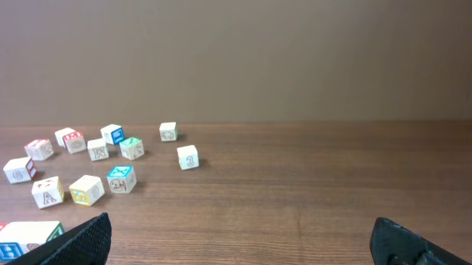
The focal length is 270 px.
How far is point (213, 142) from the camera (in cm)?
53.9
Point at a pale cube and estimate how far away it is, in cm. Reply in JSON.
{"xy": [20, 167], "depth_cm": 43.1}
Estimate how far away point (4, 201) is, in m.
0.398
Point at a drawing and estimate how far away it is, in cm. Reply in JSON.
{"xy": [49, 199], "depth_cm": 37.9}
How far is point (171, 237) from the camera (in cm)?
32.4
